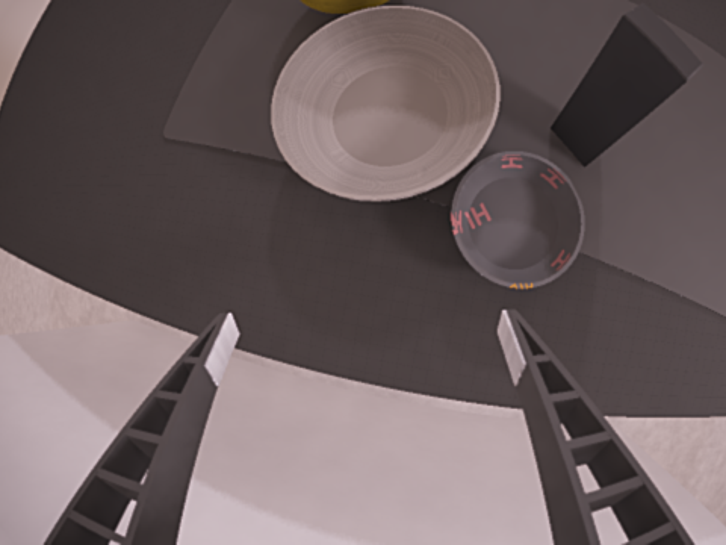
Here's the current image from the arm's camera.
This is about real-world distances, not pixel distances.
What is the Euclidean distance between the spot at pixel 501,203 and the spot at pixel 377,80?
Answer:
roughly 13cm
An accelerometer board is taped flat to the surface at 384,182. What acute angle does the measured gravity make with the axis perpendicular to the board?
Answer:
roughly 38 degrees
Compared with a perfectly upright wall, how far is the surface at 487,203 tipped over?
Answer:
roughly 90 degrees
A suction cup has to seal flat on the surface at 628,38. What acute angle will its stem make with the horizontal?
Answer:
roughly 0 degrees
